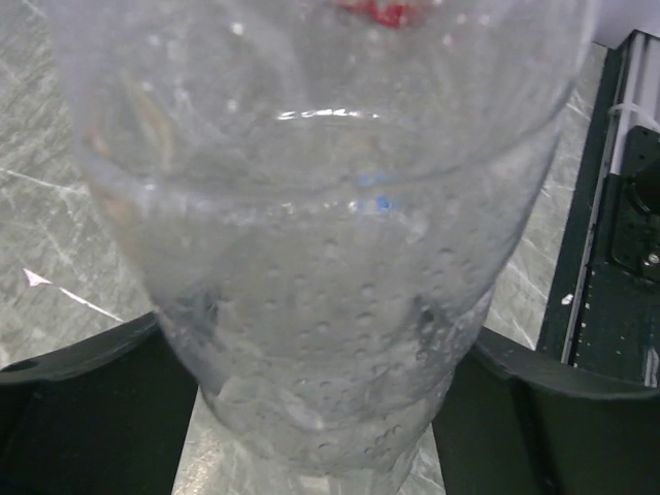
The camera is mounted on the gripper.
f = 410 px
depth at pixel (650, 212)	0.423 meters
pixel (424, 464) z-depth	0.311 meters
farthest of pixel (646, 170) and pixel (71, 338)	pixel (646, 170)
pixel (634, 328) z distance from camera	0.374 meters
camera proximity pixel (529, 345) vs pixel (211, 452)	pixel (211, 452)
